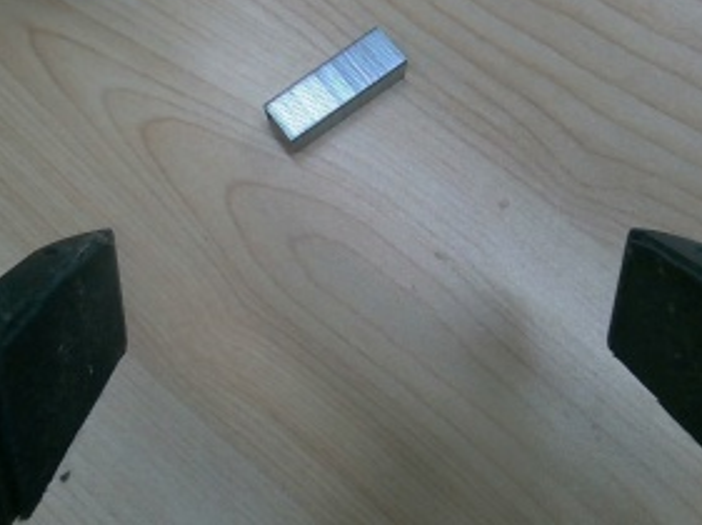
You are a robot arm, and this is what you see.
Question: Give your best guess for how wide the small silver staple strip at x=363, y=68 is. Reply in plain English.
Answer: The span of the small silver staple strip at x=363, y=68 from edge to edge is 1.4 centimeters.

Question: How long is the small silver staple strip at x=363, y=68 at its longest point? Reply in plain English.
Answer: Based on the photo, the length of the small silver staple strip at x=363, y=68 is estimated at 3.6 centimeters.

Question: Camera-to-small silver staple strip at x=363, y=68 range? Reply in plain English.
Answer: By my estimate, the small silver staple strip at x=363, y=68 is 13.5 centimeters from the camera.

